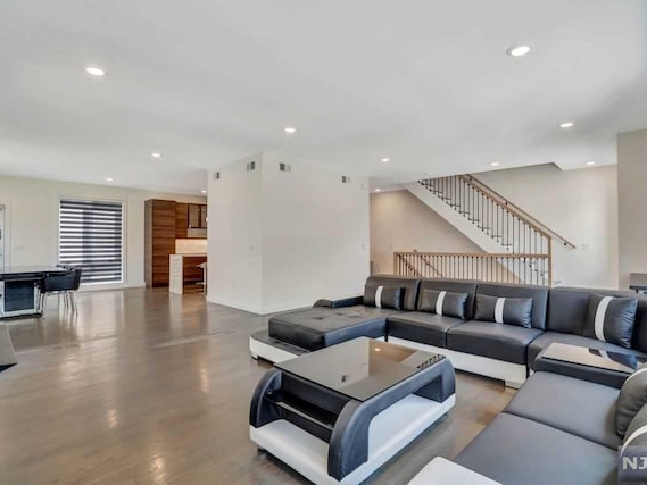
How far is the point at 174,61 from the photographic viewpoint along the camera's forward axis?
3.06 m

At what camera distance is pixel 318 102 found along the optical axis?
3.93m

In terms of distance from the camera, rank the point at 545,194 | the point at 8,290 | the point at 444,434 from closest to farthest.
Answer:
1. the point at 444,434
2. the point at 8,290
3. the point at 545,194

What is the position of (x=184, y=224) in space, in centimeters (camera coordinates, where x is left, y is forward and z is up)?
(413, 1077, 54)

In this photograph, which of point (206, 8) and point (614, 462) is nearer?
point (614, 462)

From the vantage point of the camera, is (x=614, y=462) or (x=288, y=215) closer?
(x=614, y=462)

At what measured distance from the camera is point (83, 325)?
558 centimetres

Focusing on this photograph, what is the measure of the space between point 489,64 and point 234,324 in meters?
4.71

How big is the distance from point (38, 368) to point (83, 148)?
12.2ft

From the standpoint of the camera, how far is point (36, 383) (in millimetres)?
3325

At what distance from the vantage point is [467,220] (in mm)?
8260

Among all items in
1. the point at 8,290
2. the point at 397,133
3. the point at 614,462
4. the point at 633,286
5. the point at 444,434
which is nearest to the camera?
the point at 614,462

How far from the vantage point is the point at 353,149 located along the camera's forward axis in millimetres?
5944

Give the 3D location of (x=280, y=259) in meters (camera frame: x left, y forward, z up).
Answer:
(0.78, 6.46, -0.31)

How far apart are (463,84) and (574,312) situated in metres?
2.43

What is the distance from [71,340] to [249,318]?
2.36 m

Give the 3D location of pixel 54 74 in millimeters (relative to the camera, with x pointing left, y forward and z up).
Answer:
(2451, 3335, 1535)

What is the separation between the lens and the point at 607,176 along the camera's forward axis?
7077 mm

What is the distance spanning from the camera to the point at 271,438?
6.80 ft

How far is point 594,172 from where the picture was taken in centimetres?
721

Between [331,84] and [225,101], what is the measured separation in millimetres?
1221

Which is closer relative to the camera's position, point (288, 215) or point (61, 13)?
point (61, 13)

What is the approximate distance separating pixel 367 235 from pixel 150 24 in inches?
249
